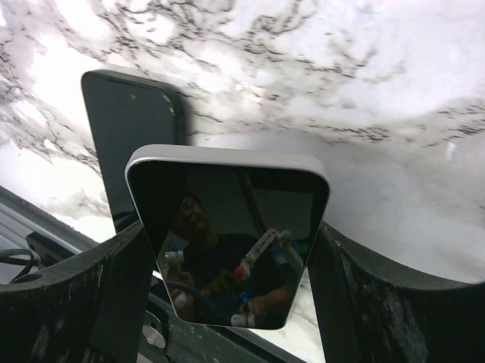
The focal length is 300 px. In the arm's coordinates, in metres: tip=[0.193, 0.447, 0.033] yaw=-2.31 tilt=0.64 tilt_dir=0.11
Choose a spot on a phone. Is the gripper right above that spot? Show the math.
Phone: pixel (231, 217)
Going straight down, the gripper lands at: (232, 222)
Offset right in the image ~ 0.015 m
Offset up in the image ~ 0.022 m
Image right, in the arm's axes = (cos(yaw), sin(yaw)) = (cos(-2.31), sin(-2.31)) = (-0.674, -0.739)
Image up, in the arm's axes = (-sin(yaw), cos(yaw)) = (0.739, -0.674)
Move = offset right * image right + offset up * image up = 0.015 * (-0.674, -0.739) + 0.022 * (0.739, -0.674) = (0.006, -0.026) m
Target = tip + move = (0.193, 0.447) + (0.006, -0.026) = (0.199, 0.421) m
Length of the move = sqrt(0.006**2 + (-0.026)**2) = 0.027 m
Lined up (within 0.02 m)? 0.027 >= 0.02, so no
